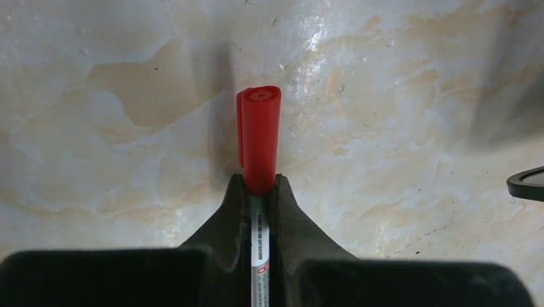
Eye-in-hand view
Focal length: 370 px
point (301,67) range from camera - 0.13m
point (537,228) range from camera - 0.23m
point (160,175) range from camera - 0.14m
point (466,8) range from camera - 0.14m
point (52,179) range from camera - 0.13m
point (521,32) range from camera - 0.15m
